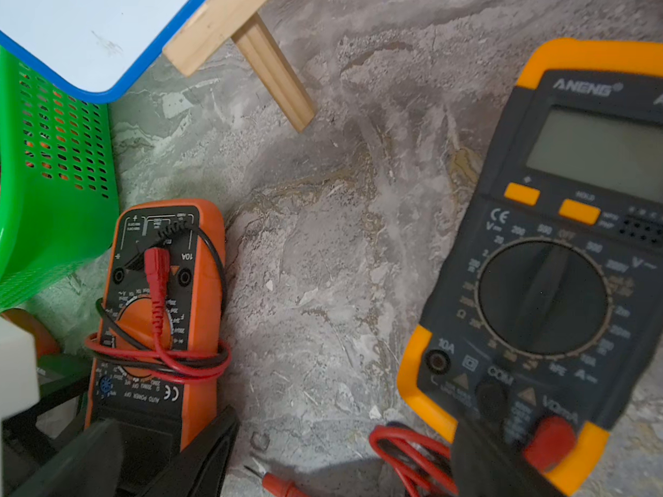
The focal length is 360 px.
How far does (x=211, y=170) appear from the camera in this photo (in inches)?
9.92

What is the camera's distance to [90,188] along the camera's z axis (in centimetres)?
25.9

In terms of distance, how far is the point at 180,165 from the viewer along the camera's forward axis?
26.7 centimetres

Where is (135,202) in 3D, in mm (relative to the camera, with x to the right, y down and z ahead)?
(-168, -37, 287)

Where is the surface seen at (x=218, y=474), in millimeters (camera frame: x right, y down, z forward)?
(-59, 110, 184)

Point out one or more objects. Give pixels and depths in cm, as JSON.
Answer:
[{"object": "yellow-trimmed grey multimeter", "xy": [575, 256], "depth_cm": 13.1}]

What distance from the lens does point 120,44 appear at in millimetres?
157

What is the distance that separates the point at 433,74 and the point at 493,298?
0.112 meters

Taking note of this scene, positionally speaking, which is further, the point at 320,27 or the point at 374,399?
the point at 320,27

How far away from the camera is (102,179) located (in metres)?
0.277

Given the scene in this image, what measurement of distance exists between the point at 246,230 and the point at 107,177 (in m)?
0.148

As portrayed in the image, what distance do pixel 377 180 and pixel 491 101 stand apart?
6.2cm

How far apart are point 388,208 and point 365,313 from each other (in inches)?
2.10

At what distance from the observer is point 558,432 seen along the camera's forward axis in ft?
0.402

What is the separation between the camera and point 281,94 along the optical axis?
193 mm

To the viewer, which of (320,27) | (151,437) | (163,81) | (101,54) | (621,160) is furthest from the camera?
(163,81)

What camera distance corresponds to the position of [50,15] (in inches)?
5.71

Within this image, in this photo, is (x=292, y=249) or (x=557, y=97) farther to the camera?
(x=292, y=249)
